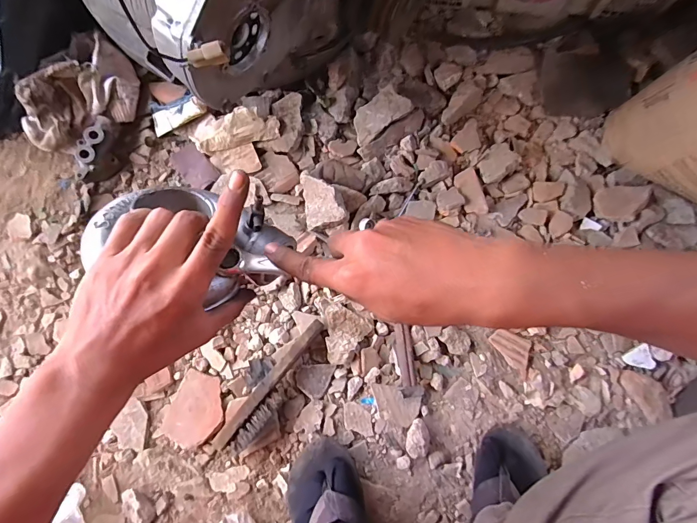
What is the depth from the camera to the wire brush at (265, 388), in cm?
59.9
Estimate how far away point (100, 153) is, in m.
0.666
